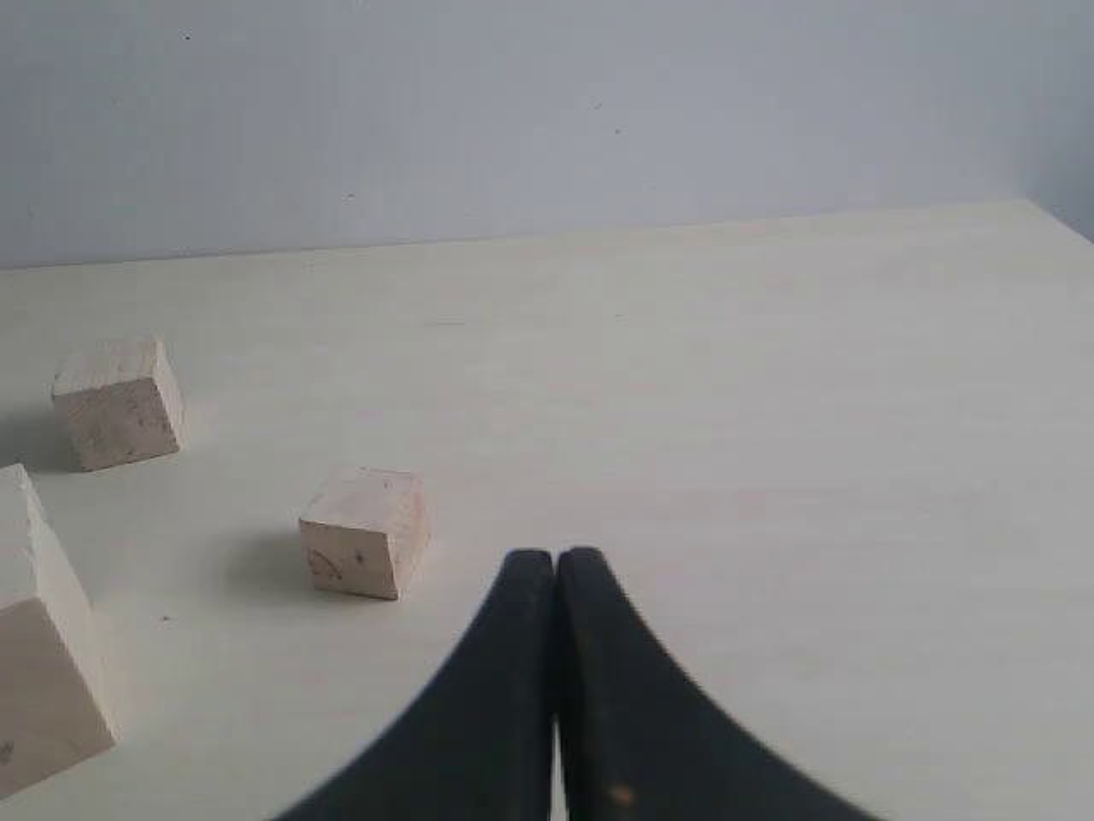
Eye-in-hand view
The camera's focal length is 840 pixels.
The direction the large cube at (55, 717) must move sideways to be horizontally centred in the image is right.
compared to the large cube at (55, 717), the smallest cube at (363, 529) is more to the right in this shot.
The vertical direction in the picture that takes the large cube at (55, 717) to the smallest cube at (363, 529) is up.
